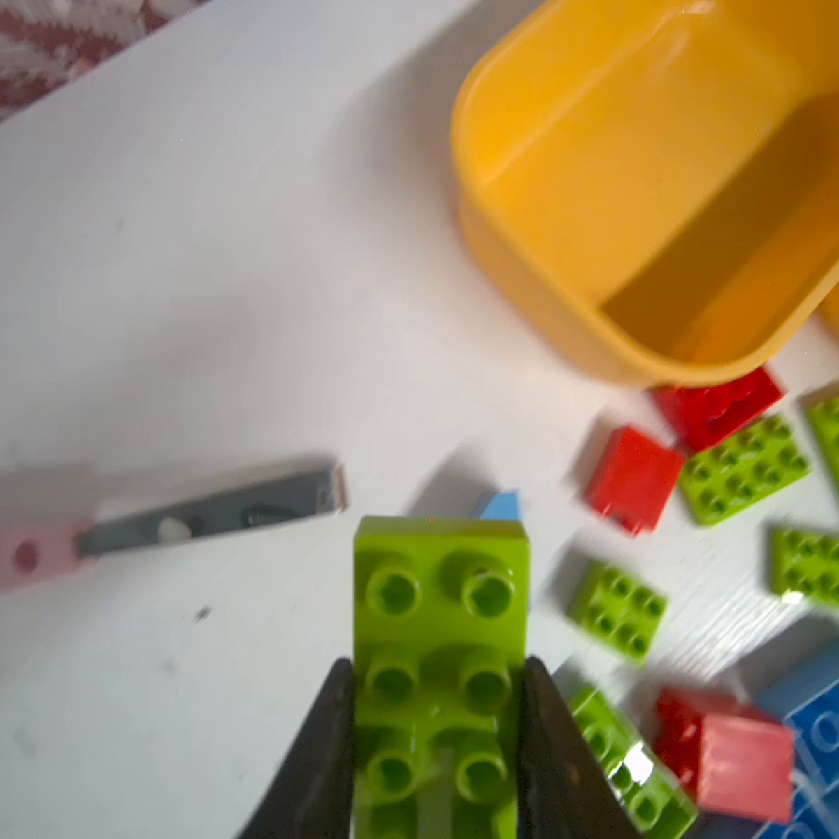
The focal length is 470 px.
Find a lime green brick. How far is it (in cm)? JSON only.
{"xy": [439, 603], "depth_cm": 8.2}
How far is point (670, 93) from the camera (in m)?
0.275
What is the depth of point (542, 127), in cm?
26.0
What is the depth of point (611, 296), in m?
0.249
